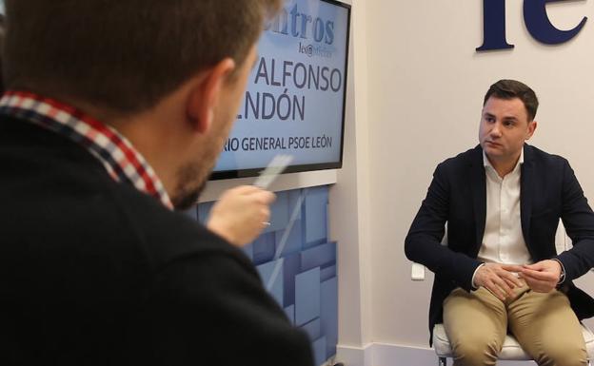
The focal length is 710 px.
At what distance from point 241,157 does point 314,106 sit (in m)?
0.67

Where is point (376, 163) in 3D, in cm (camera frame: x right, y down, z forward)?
(44, -10, 392)

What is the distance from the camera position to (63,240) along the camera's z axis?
511 mm

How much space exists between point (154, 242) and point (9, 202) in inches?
4.5

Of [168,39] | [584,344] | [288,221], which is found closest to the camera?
[168,39]

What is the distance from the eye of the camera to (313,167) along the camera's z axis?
10.9ft

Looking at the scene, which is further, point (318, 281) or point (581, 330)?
point (318, 281)

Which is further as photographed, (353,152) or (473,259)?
(353,152)

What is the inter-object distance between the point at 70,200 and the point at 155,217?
0.06 metres

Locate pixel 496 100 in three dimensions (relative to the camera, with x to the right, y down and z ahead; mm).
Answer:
(807, -335, 2883)

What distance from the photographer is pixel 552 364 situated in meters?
2.59

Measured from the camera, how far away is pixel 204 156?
2.32ft

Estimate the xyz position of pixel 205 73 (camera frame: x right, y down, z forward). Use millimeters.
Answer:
(-81, -96, 626)

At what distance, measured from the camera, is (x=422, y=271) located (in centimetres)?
283

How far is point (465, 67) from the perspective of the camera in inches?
145

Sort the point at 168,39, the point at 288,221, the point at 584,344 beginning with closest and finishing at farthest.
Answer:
the point at 168,39 → the point at 584,344 → the point at 288,221

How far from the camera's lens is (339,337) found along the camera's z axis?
394 centimetres

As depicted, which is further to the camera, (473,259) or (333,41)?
(333,41)

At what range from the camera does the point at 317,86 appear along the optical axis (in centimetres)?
332

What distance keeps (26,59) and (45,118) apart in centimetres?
6

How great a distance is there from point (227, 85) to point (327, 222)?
3.18 m

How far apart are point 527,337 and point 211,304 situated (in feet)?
7.86

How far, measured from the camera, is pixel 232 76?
675 millimetres
